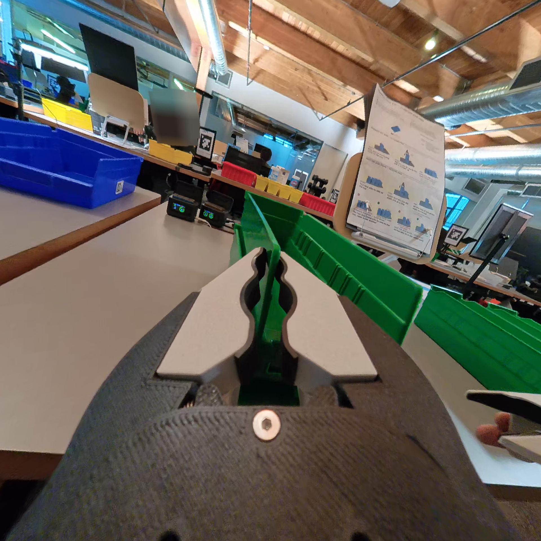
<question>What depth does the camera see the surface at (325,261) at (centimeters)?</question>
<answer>Relative to the camera, the surface at (325,261) sits at a depth of 25.8 cm.</answer>
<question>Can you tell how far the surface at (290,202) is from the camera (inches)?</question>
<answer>The camera is separated from the surface at (290,202) by 73.7 in.</answer>
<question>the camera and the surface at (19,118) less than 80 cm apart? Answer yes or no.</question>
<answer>No.</answer>
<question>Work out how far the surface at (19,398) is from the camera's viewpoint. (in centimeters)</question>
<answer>The surface at (19,398) is at a depth of 15.9 cm.</answer>
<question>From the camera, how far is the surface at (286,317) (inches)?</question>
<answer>The surface at (286,317) has a depth from the camera of 3.4 in.</answer>
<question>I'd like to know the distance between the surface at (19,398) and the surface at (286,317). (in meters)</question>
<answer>The real-world distance between the surface at (19,398) and the surface at (286,317) is approximately 0.209 m.</answer>
